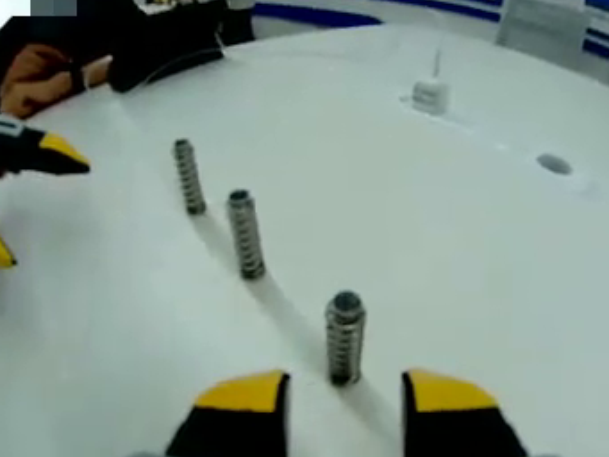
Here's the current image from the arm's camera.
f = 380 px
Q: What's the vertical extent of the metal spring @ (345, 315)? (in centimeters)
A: about 5.9cm
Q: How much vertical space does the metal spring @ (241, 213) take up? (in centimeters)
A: about 5.6cm
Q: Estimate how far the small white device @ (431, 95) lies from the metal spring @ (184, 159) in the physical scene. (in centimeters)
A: about 29.3cm
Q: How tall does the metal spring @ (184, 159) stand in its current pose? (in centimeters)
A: about 5.6cm
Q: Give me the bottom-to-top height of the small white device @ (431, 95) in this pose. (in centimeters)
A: about 4.0cm
